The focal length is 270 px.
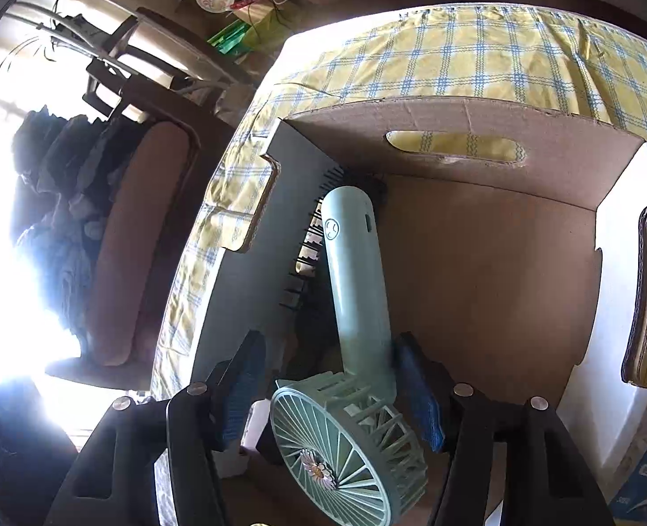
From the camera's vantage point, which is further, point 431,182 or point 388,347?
point 431,182

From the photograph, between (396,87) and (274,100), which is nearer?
(396,87)

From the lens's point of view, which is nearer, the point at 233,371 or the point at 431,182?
the point at 233,371

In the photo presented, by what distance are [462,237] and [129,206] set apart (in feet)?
2.493

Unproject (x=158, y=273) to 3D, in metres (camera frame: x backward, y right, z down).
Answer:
(-0.666, -0.462, 0.030)

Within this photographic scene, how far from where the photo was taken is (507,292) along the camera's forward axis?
4.14 inches

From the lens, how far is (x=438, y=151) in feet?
0.458

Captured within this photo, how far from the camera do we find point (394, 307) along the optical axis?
0.447 ft

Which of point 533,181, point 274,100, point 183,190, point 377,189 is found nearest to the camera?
point 533,181

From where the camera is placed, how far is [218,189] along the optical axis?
10.74 inches

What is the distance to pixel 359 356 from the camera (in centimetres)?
10.9

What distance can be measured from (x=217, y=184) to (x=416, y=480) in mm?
305

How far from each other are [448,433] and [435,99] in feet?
0.389

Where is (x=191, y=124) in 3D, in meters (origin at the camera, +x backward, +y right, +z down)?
(-0.640, -0.378, -0.394)

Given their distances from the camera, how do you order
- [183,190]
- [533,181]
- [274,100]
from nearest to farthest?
[533,181] → [274,100] → [183,190]

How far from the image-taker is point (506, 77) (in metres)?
0.120

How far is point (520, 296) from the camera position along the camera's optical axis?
101 mm

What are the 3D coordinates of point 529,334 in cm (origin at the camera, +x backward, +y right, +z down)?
(-9.4, 9.3, 3.2)

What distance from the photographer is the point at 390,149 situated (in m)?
0.133

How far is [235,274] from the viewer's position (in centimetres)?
13.7

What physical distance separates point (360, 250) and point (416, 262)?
41 mm

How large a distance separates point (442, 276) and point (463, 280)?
0.011 metres

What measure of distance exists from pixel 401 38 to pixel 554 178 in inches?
8.01
